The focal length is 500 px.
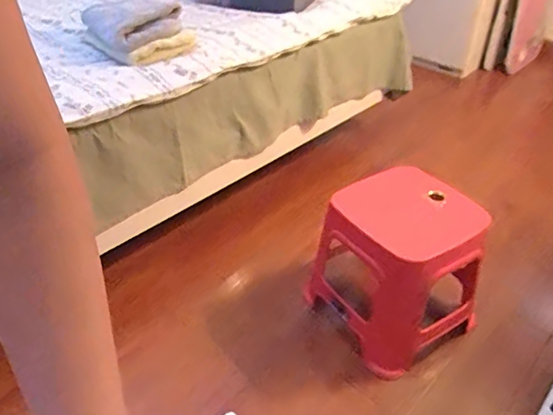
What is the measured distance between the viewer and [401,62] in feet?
4.99

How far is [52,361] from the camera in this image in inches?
11.13

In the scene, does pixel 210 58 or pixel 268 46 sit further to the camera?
pixel 268 46

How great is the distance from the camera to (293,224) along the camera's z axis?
1.63 metres

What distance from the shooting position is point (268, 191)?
1.73 m

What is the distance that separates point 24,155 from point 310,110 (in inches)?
43.75

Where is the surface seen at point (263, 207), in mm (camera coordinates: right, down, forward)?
(-45, -1, 1677)

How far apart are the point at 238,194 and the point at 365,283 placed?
2.789ft

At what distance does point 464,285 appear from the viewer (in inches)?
43.98

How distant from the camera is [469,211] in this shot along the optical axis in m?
0.95

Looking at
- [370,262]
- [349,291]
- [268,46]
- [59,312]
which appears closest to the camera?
[59,312]

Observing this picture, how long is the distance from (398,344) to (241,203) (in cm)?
86.8

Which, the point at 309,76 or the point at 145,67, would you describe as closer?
the point at 145,67

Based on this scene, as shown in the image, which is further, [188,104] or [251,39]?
[251,39]

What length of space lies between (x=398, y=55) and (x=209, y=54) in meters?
0.70

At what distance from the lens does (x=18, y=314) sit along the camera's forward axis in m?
0.28

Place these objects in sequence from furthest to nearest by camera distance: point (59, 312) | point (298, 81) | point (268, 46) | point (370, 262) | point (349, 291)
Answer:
point (298, 81) → point (268, 46) → point (349, 291) → point (370, 262) → point (59, 312)

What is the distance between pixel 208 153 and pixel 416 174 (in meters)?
0.45

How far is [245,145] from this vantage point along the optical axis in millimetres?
1221

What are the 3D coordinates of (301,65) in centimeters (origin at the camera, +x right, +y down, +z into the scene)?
(6.5, -36.4, 129.6)

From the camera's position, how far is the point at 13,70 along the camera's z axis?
0.27 meters

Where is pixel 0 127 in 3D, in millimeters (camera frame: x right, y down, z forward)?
(-148, -43, 271)

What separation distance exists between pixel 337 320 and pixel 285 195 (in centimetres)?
70.9
